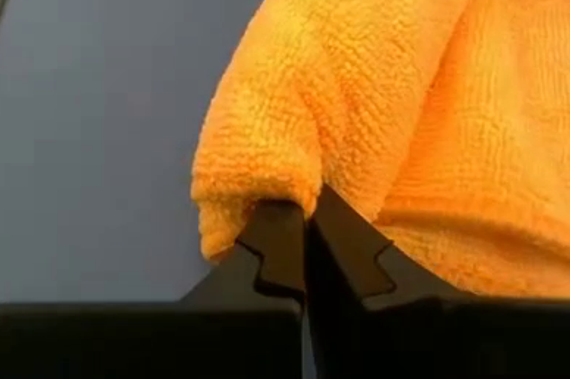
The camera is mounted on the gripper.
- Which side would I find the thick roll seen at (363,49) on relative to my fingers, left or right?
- right
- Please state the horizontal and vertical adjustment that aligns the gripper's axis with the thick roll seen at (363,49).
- 2.0 centimetres right / 3.1 centimetres up
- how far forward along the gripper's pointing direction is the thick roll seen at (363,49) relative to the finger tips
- 2.4 centimetres
